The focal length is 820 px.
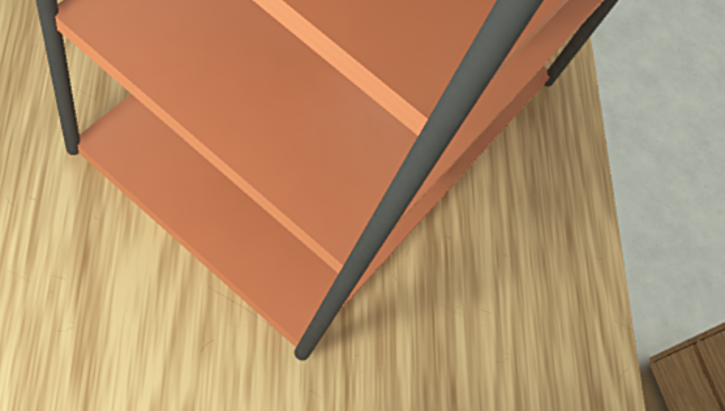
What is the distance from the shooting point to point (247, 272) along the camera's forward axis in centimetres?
68.3

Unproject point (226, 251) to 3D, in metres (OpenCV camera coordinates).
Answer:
(-0.116, 0.039, 0.687)

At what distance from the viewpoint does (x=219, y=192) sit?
708 millimetres

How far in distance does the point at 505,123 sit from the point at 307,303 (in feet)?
0.912

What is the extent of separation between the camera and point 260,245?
2.283 feet

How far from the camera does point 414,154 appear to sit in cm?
37.0

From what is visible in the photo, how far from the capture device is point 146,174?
2.296 ft

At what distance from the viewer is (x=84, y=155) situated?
2.311ft

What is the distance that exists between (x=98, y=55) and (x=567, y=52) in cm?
46.8

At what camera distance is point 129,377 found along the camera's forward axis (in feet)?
2.091

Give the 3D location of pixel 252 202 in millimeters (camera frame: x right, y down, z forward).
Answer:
(-97, -2, 711)

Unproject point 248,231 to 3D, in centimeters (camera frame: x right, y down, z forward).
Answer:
(-9.9, 2.3, 69.9)

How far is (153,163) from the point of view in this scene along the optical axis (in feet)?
2.315

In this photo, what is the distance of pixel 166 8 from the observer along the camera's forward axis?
56.4cm
